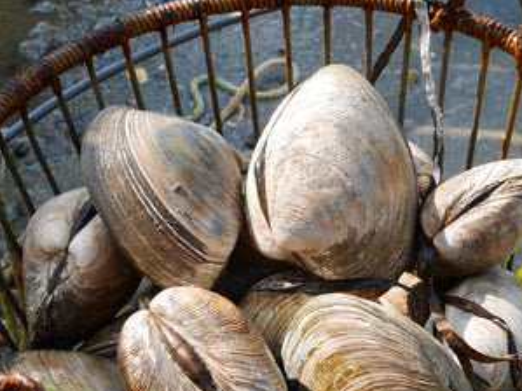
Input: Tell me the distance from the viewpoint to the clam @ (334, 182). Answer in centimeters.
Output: 52.7 centimeters
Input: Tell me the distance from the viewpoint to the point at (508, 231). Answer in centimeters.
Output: 53.4 centimeters
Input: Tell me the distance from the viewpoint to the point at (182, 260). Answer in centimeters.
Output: 53.5 centimeters
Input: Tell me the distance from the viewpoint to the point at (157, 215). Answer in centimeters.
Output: 53.4 centimeters
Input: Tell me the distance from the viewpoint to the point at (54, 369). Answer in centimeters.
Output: 51.1 centimeters
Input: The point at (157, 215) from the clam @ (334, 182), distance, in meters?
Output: 0.083 meters
